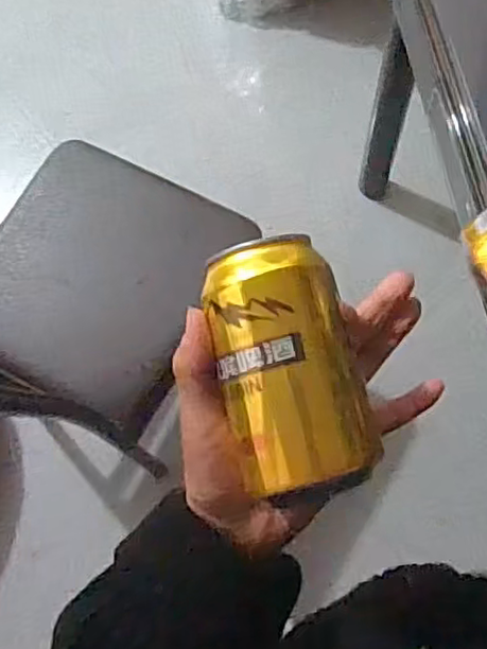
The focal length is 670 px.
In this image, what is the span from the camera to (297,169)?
2.047 meters

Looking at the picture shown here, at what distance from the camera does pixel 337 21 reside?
180.4 cm

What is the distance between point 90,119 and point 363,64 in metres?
0.842

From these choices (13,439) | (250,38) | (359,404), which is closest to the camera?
(359,404)

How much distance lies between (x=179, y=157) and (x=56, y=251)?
3.319 feet

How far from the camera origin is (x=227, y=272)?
0.323 m

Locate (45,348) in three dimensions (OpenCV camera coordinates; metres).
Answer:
(-0.312, 0.030, 1.160)

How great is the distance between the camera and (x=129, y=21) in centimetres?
208.2

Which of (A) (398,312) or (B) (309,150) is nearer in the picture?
(A) (398,312)

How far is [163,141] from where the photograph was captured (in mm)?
2072

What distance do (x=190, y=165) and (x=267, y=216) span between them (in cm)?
28.9

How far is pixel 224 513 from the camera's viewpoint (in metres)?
0.339

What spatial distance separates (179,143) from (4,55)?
55.9cm

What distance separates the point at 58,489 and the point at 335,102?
1.255m

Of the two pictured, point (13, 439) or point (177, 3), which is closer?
point (13, 439)

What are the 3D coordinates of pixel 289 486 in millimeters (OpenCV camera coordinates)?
(22, 69, 309)

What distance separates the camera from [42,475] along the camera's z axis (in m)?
1.439

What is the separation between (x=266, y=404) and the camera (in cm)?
31.1

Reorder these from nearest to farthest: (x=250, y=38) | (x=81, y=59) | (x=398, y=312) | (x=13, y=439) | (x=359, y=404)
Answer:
(x=359, y=404)
(x=398, y=312)
(x=13, y=439)
(x=250, y=38)
(x=81, y=59)

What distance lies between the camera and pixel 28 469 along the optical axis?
4.699 ft

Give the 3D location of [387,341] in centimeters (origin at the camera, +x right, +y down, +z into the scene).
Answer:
(8.0, 0.9, 36.8)

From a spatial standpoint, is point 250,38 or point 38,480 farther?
point 250,38

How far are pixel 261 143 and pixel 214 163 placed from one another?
0.160 metres
